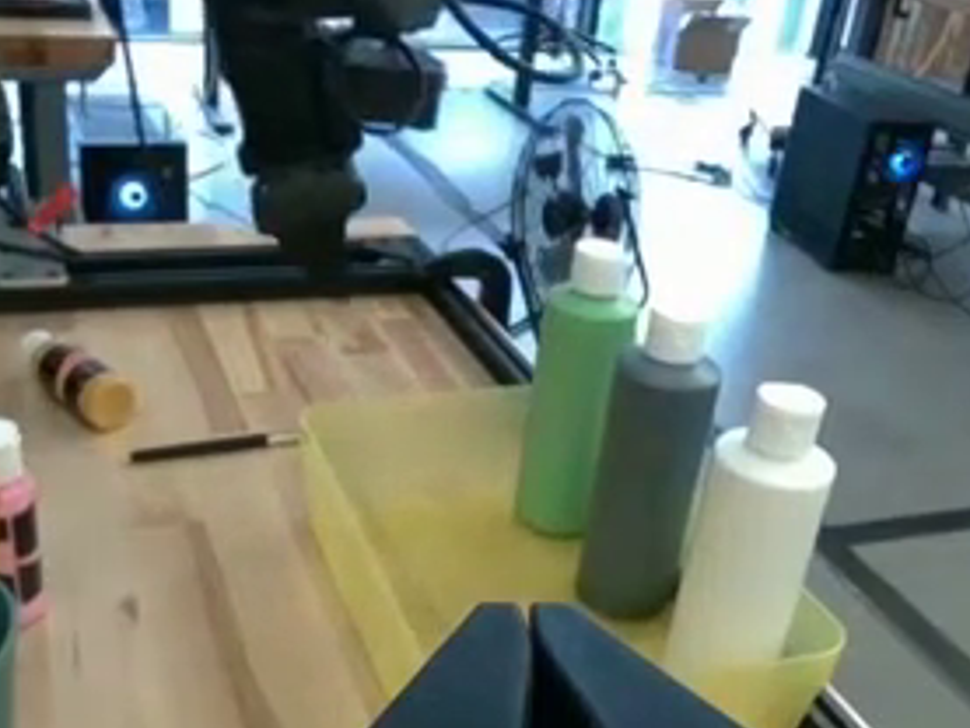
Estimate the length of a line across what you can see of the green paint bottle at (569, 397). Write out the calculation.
Actual size ≈ 16.7 cm
Endpoints: (536, 531), (608, 243)
Size in pixels = √((608 − 536)² + (531 − 243)²) = 297 px
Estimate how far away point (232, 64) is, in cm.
58.3
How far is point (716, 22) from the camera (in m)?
5.139
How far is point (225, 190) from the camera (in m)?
3.598
